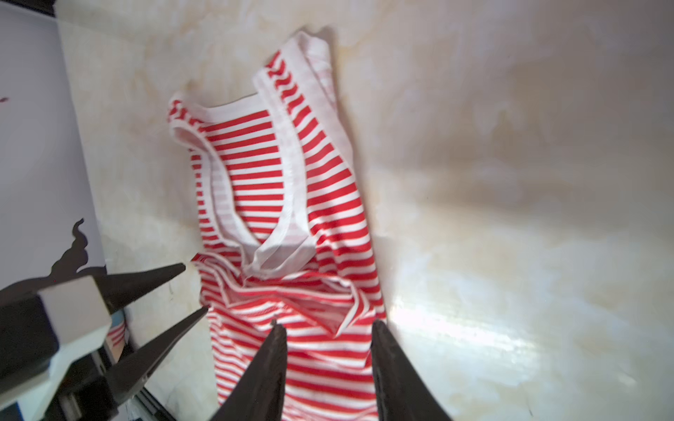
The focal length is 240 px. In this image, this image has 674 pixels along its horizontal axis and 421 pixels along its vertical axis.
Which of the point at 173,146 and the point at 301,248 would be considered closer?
the point at 301,248

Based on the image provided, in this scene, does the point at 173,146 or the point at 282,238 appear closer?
the point at 282,238

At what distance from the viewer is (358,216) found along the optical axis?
0.156 meters

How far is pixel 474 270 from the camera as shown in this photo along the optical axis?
0.130 meters

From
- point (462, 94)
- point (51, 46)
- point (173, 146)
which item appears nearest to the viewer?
point (462, 94)

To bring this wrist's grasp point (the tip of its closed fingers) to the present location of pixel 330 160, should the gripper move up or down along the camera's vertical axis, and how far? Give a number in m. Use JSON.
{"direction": "up", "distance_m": 0.075}

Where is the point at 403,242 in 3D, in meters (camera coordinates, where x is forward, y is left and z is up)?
(0.149, -0.047, -0.025)

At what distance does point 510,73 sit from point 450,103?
2.6 cm

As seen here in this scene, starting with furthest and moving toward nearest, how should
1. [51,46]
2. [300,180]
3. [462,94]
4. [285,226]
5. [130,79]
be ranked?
[51,46] > [130,79] > [285,226] > [300,180] > [462,94]

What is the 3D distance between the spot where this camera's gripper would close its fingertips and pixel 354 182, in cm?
8.8

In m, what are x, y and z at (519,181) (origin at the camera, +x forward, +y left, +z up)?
(0.114, -0.092, 0.009)

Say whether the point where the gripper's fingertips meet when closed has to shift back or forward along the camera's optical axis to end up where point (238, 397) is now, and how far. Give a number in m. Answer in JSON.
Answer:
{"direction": "back", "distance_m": 0.033}

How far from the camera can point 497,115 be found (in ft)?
0.376

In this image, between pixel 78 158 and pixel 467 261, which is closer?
pixel 467 261

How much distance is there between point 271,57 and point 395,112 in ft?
0.357

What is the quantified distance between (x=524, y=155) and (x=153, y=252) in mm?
444

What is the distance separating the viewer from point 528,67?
0.106 metres

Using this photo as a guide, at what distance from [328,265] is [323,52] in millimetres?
137

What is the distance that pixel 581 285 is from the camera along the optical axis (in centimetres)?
10.8

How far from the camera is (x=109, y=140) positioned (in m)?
0.385

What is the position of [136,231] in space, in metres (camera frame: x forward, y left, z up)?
(0.384, 0.312, -0.048)

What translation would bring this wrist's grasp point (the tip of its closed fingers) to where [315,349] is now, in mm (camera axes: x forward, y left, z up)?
(81, 9, -53)

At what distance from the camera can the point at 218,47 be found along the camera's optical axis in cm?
21.4

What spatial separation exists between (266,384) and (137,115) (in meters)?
0.381

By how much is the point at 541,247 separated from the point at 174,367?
503mm

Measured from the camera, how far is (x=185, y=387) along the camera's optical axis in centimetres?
37.1

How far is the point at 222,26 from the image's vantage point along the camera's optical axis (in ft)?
0.676
